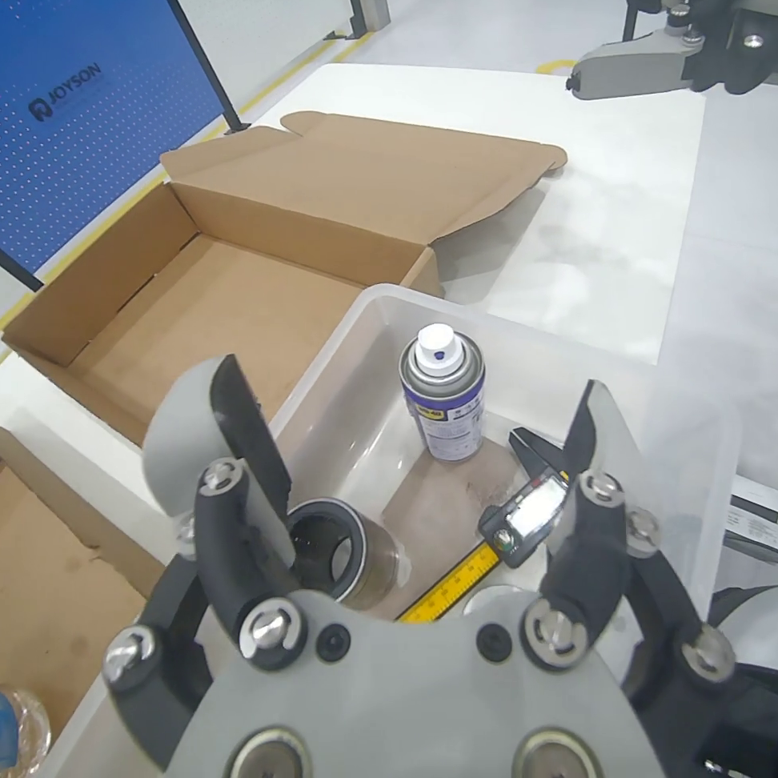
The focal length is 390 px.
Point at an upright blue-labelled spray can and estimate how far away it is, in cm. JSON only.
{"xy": [441, 399], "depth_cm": 18.2}
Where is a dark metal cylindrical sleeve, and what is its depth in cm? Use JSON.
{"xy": [330, 549], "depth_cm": 20.1}
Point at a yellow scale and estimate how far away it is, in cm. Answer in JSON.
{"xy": [524, 509], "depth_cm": 22.7}
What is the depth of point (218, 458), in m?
0.098
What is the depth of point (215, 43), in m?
2.103
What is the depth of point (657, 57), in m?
0.156
